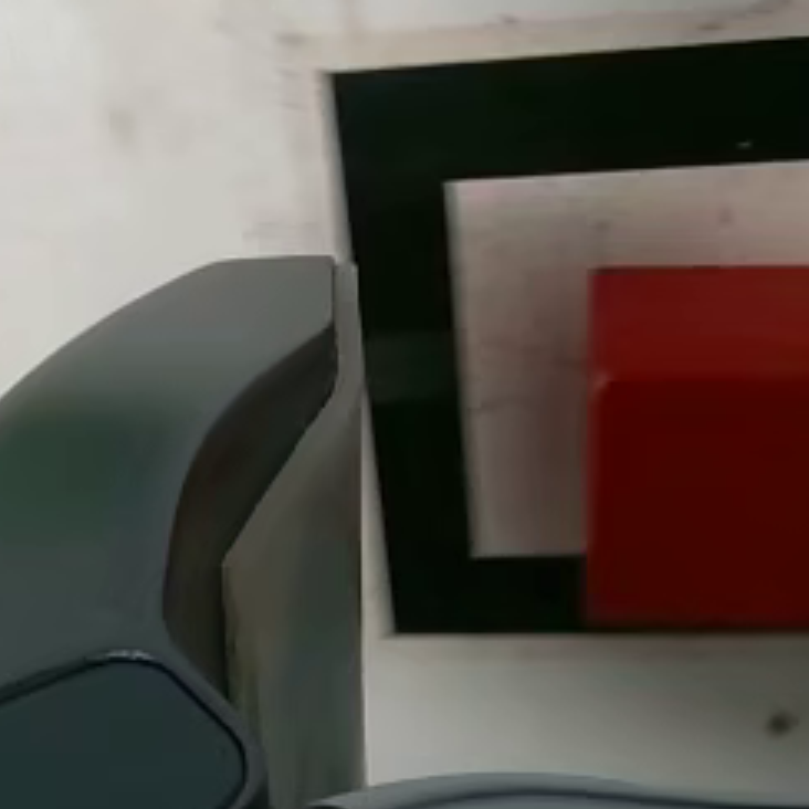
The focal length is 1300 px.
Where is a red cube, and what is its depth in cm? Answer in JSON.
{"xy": [754, 386], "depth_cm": 16.9}
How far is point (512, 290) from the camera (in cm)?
20.9
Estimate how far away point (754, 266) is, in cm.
20.1
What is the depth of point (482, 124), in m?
0.196
